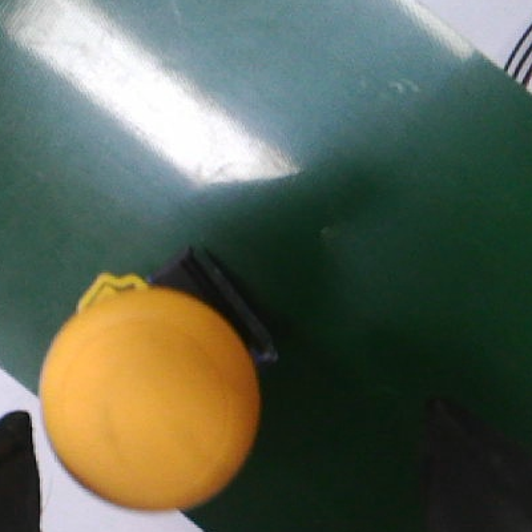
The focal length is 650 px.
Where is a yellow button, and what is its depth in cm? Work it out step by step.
Location: (149, 389)
Edge pixels: (149, 289), (149, 508)
Apparent size = 508 - 289 = 219 px
Real size ≈ 3.7 cm
Depth = focal length · real size / apparent size = 650 · 3.7 / 219 = 11.0 cm
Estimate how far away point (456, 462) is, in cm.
9.9
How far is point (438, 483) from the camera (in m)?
0.106
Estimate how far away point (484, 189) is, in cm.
17.3
